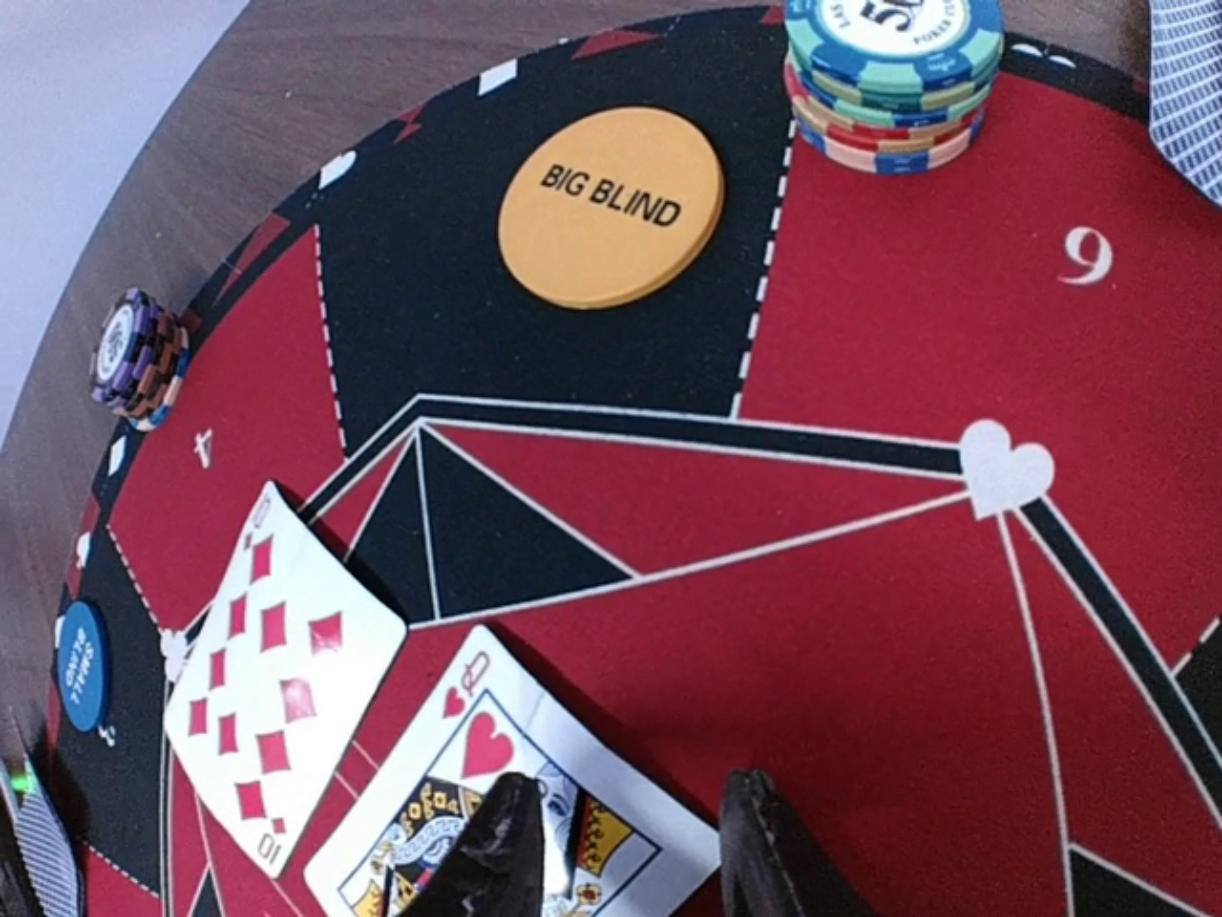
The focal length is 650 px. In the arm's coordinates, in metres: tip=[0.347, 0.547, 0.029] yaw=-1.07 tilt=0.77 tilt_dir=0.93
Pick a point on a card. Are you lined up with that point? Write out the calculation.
Card: pixel (294, 648)
Where the gripper would land if lowered vertically: (645, 791)
Gap right in the image ~ -0.080 m
Gap up in the image ~ 0.022 m
Image right, in the arm's axes = (cos(yaw), sin(yaw)) = (cos(-1.07), sin(-1.07)) = (0.480, -0.877)
Image up, in the arm's axes = (-sin(yaw), cos(yaw)) = (0.877, 0.480)
Move = gap right * image right + gap up * image up = -0.080 * (0.480, -0.877) + 0.022 * (0.877, 0.480) = (-0.019, 0.081) m
Goal = tip + move = (0.347, 0.547) + (-0.019, 0.081) = (0.328, 0.628) m
Distance to move = sqrt((-0.019)**2 + 0.081**2) = 0.083 m
Lined up (within 0.02 m)? 0.083 >= 0.02, so no
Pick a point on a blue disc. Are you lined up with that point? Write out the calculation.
Blue disc: pixel (83, 658)
Where the gripper would land if lowered vertically: (645, 791)
Gap right in the image ~ -0.211 m
Gap up in the image ~ 0.006 m
Image right, in the arm's axes = (cos(yaw), sin(yaw)) = (cos(-1.07), sin(-1.07)) = (0.480, -0.877)
Image up, in the arm's axes = (-sin(yaw), cos(yaw)) = (0.877, 0.480)
Move = gap right * image right + gap up * image up = -0.211 * (0.480, -0.877) + 0.006 * (0.877, 0.480) = (-0.096, 0.188) m
Goal = tip + move = (0.347, 0.547) + (-0.096, 0.188) = (0.251, 0.735) m
Distance to move = sqrt((-0.096)**2 + 0.188**2) = 0.211 m
Lined up (within 0.02 m)? 0.211 >= 0.02, so no
